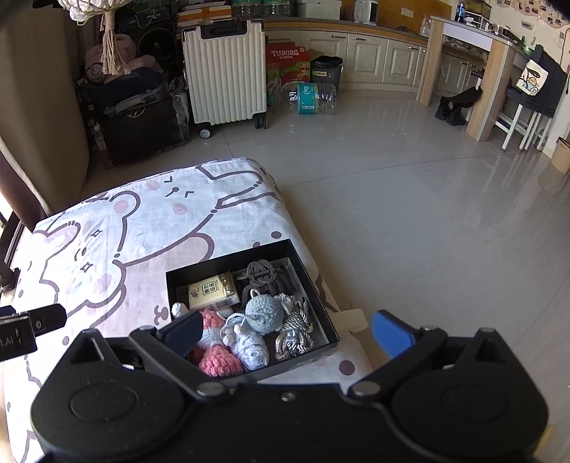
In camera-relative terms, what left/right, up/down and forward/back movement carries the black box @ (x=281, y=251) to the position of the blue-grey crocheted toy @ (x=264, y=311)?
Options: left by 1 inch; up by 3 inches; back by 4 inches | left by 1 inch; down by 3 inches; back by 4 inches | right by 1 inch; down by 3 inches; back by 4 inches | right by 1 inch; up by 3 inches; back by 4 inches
left by 1 inch; down by 3 inches; back by 4 inches
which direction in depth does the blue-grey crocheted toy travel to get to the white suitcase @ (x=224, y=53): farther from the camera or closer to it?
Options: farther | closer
farther
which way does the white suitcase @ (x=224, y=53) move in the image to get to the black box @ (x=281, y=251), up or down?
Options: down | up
down
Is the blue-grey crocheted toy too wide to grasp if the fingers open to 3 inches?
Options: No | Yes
No
